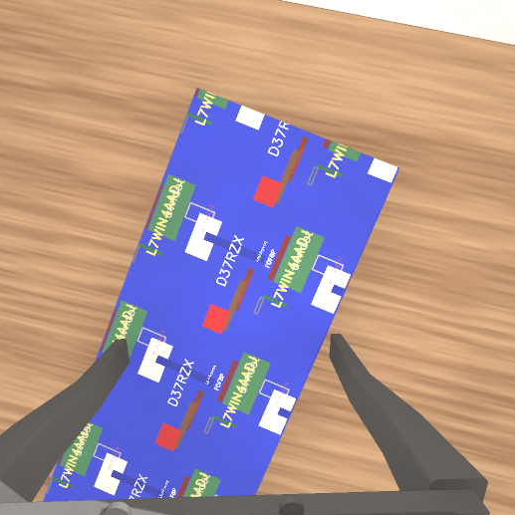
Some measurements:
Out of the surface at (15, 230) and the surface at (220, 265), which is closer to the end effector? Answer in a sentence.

Closest is the surface at (220, 265).

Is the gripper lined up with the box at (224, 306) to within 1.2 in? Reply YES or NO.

YES

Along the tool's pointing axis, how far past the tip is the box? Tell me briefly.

Estimated 0.2 in.

